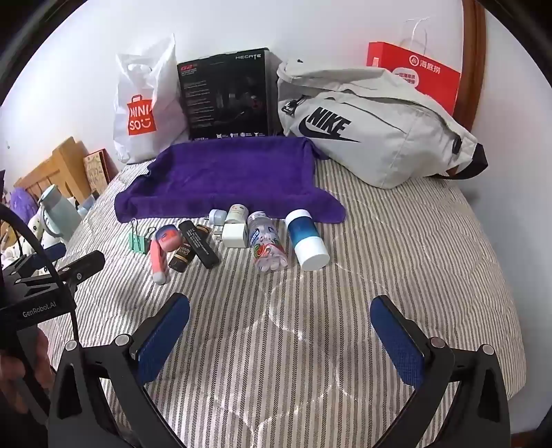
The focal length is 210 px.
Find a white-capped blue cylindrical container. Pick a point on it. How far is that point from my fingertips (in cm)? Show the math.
Where the fingertips would meet: pixel (282, 292), depth ≈ 12.9 cm
White-capped blue cylindrical container: pixel (309, 247), depth ≈ 23.7 cm
Forward = object depth - fingertip depth = 23.7 - 12.9 = 10.8 cm
Right of the fingertips ≈ 3.2 cm
Down from the fingertips ≈ -2.1 cm
Total distance = √(forward² + right² + down²) = √(10.8² + 3.2² + (-2.1)²) = 11.5 cm
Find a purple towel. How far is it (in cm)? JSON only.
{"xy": [267, 174], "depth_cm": 38.1}
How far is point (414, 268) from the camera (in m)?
0.247
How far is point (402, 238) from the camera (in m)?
0.281
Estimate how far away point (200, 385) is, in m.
0.165
